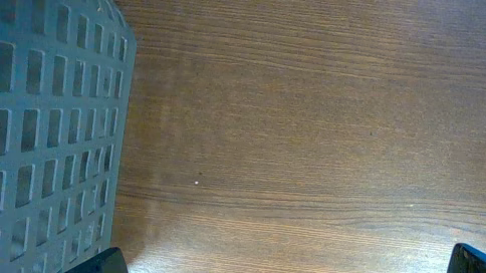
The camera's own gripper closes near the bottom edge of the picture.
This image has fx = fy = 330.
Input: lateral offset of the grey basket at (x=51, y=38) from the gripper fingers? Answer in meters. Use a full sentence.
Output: The lateral move that lines the hand up with the grey basket at (x=51, y=38) is 0.158 m to the left.
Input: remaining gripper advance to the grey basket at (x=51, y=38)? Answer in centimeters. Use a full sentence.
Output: For the fingertips to be even with the grey basket at (x=51, y=38), the arm must advance 15.3 cm.
